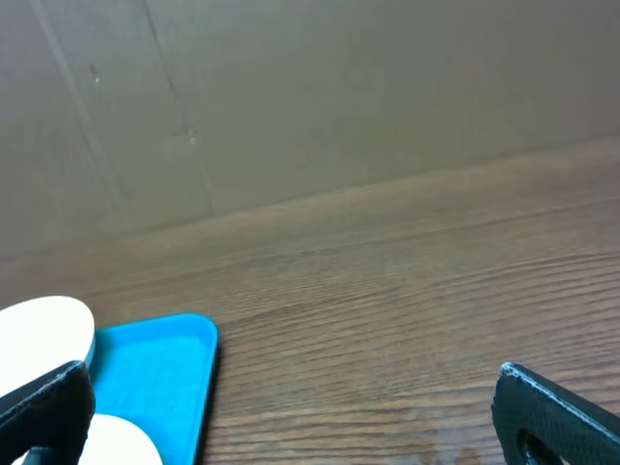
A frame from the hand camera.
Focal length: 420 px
L/R of the white plate at [34, 336] w.r.t. gripper ... Left.
the turquoise tray at [155, 354] L/R of the fingertips ... Left.
the white plate at [34, 336] forward separation from the fingertips along the approach axis ... 266 mm.
